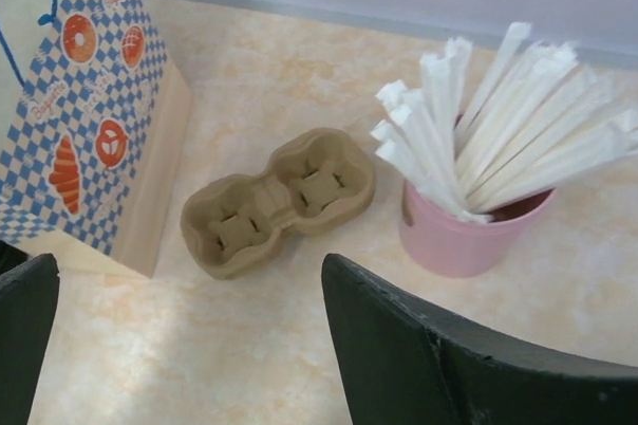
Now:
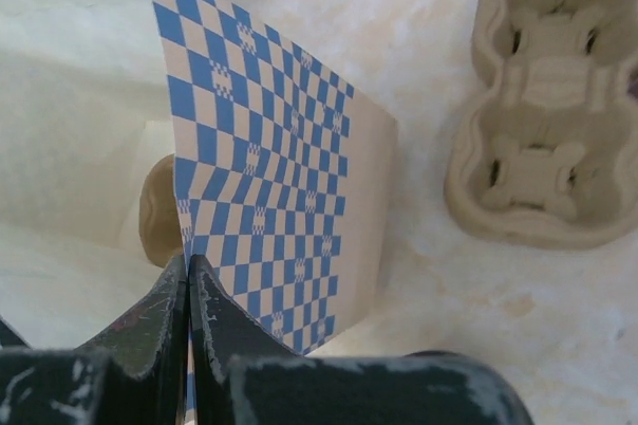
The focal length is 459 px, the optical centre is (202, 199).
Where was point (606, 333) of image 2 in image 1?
hidden
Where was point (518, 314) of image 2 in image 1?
hidden
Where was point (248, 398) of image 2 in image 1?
on the gripper
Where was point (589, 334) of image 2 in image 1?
hidden
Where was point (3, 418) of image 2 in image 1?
on the gripper
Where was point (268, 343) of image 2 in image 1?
on the gripper
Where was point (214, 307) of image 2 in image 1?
on the gripper
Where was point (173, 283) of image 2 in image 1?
on the gripper
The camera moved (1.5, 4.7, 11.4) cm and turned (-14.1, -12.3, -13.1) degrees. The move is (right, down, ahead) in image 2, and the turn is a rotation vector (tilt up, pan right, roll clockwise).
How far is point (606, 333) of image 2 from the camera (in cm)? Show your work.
In image 1: hidden, so can't triangulate
Depth by eye ~ 30.9 cm
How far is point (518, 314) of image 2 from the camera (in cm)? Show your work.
In image 1: hidden, so can't triangulate
Depth by eye ~ 33.3 cm
